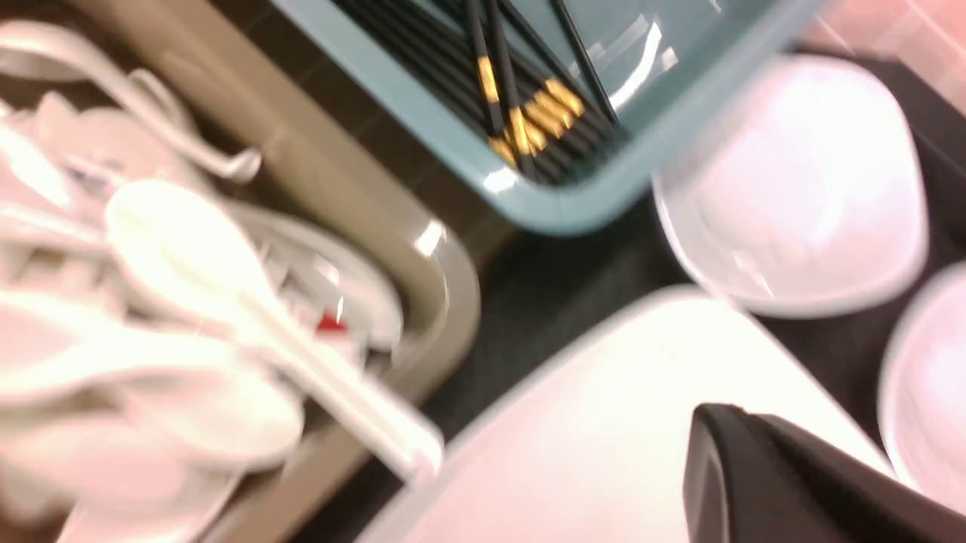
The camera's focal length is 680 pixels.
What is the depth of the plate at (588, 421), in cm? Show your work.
Physical size ≈ 21.0 cm
Edges: (376, 516), (807, 372)
Size in pixels = √((807 − 376)² + (516 − 372)²) = 454 px
Distance = focal length × physical size / size in pixels = 680 × 21.0 / 454 = 31.5 cm
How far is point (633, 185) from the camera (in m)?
0.255
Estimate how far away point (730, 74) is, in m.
0.265
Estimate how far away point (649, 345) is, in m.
0.321
